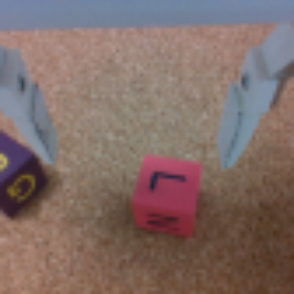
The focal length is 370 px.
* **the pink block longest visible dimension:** 43 millimetres
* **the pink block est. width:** 31 millimetres
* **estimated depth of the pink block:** 203 millimetres
